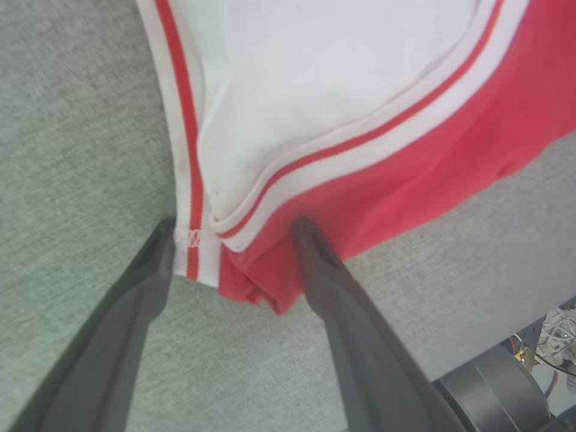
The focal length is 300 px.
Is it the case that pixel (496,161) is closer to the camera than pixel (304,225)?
No
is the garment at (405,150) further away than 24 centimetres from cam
No
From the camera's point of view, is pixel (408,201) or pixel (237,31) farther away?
pixel (408,201)
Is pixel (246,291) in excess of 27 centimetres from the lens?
No
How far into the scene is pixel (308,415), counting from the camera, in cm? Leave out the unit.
15.8
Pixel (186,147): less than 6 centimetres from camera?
No
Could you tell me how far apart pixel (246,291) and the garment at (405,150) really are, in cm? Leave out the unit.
7.6
